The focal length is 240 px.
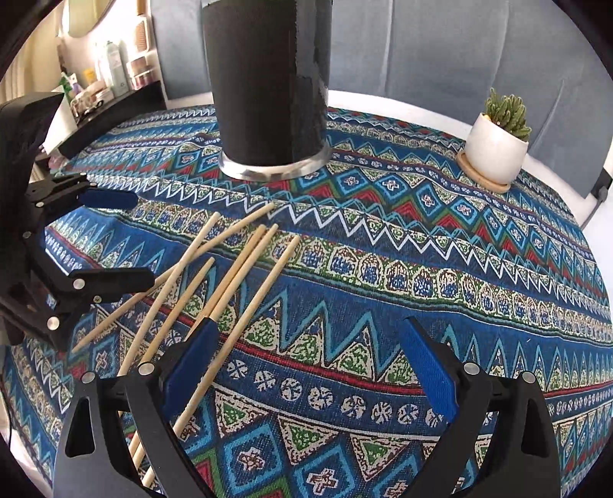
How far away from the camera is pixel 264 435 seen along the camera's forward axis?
85 millimetres

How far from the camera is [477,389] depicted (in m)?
0.052

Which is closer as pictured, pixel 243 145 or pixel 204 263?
pixel 204 263

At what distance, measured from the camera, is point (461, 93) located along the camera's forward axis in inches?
11.20

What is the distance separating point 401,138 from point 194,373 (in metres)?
0.321

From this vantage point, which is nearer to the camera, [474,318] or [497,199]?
[474,318]

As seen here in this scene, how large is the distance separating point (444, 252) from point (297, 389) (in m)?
0.134

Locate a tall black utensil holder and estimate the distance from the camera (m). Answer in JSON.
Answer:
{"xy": [268, 81], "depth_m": 0.133}

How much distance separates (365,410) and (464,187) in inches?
9.13

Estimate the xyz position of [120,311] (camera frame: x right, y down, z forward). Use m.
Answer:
(-0.124, 0.038, 0.119)

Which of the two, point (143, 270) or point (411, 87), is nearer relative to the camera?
point (143, 270)

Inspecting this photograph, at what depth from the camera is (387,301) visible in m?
0.129

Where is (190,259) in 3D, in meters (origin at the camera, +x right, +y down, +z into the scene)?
(-0.077, 0.003, 0.144)

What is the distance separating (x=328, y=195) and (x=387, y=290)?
0.091 m

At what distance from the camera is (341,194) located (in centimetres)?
18.5

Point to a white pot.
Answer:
(496,149)

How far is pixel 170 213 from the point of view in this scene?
0.173 m

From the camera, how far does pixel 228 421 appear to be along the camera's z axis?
89mm

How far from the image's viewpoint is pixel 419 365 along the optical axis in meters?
0.085
